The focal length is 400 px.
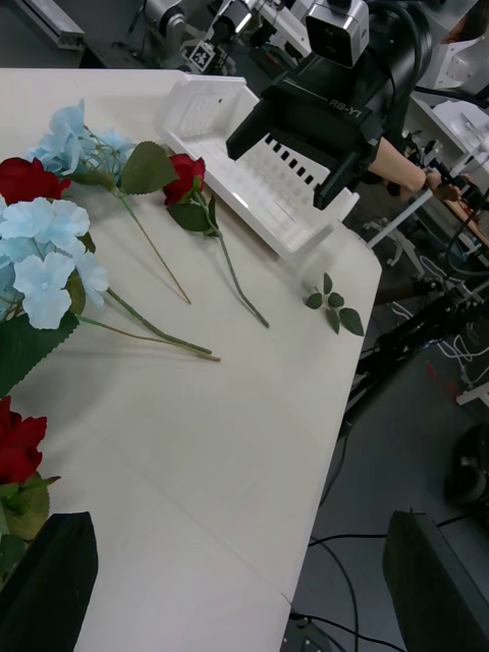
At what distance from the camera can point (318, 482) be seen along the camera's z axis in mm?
500

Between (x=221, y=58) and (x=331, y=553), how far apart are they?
218.1cm

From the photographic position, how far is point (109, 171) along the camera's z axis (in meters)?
0.526

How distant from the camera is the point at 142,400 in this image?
0.417 meters

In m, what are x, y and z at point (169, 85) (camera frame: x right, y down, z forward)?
(-0.166, -0.552, 0.905)

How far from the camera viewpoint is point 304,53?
2.610 m

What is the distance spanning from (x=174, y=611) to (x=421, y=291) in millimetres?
1054

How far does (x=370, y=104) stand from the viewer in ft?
1.127

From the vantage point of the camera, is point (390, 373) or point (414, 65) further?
point (390, 373)

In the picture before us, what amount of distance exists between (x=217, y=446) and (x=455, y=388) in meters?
2.846

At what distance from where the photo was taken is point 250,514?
41.8 cm

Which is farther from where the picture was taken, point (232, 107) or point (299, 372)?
point (232, 107)

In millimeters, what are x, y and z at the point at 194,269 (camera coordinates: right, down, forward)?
(-71, -84, 591)

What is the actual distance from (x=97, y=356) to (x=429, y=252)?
447.5 cm

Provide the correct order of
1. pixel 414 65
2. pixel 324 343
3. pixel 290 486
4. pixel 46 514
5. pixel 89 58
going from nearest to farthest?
pixel 46 514
pixel 414 65
pixel 290 486
pixel 324 343
pixel 89 58

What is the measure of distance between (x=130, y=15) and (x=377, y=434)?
3513 mm

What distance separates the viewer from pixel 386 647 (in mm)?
1323

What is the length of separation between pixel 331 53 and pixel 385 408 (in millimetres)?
2054

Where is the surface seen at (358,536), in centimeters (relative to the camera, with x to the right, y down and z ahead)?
(44.4, 80.8, 152.2)

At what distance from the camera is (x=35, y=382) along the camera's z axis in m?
0.363

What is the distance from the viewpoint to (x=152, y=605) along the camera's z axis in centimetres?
31.9

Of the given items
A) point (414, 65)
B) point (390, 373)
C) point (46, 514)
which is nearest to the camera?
point (46, 514)

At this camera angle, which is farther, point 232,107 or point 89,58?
point 89,58
